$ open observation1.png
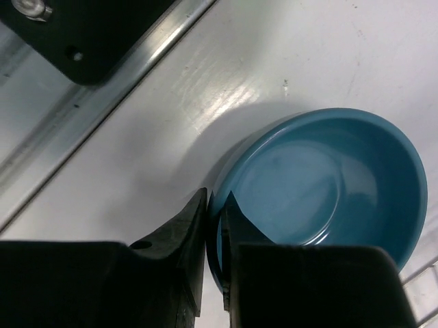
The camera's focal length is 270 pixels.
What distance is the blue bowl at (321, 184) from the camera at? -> 168 mm
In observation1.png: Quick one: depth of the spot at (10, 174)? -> 130 mm
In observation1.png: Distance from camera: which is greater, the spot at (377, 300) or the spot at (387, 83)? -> the spot at (387, 83)
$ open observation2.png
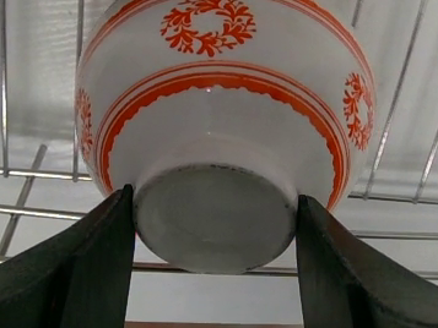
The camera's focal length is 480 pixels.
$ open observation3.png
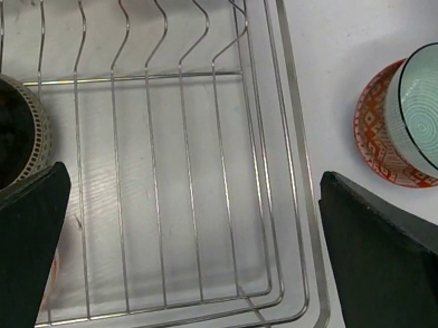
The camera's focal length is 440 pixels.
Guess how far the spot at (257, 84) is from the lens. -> 421 mm
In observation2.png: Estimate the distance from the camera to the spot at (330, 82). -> 139 mm
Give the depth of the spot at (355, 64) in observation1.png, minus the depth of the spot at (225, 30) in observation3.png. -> -264 mm
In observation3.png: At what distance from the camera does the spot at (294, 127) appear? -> 423 mm
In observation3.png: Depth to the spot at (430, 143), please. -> 380 mm
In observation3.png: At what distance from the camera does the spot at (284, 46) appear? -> 427 mm
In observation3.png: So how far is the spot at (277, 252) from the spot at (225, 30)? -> 217 mm
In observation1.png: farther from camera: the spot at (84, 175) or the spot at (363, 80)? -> the spot at (363, 80)
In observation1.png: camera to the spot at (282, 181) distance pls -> 163 mm
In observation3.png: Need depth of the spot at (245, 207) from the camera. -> 404 mm
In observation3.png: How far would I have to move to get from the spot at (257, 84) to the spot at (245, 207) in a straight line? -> 119 mm
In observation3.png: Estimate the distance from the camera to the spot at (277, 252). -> 404 mm
